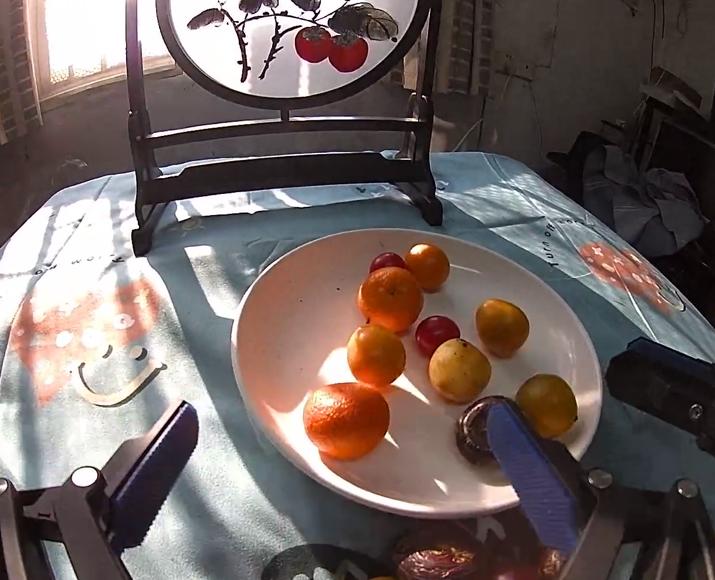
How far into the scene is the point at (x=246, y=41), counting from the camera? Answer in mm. I'd say 316 mm.
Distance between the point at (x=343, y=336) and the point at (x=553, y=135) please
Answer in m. Straight line: 1.301 m.
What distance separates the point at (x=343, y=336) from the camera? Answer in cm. Close to 25.9 cm.
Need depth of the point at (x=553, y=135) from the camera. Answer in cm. About 112.3 cm from the camera.
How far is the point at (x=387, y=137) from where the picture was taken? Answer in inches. 40.3 in or so.
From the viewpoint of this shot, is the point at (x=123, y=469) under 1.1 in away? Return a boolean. false
